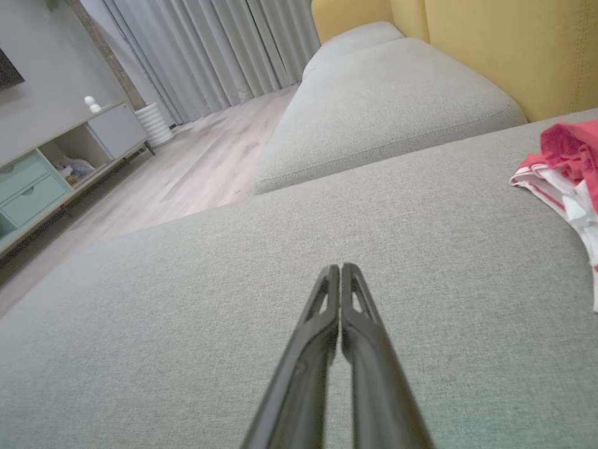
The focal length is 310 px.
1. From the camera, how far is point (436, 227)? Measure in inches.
~10.0 in
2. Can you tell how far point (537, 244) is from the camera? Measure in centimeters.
~20.1 cm
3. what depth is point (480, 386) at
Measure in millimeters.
~149 mm
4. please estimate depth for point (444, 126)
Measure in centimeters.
~53.4 cm
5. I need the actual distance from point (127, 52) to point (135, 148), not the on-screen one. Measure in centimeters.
~140.8 cm
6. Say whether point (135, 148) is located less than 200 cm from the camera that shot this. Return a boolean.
false
